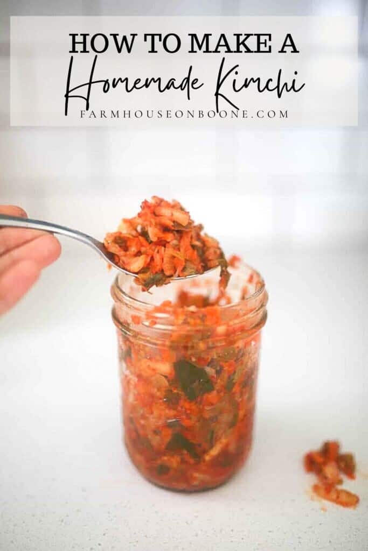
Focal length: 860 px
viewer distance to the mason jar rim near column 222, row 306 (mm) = 469
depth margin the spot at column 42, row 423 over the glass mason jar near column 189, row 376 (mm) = 91
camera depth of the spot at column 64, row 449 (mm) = 534
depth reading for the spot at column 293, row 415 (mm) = 565
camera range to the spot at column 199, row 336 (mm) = 465
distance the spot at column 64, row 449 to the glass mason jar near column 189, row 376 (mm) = 115
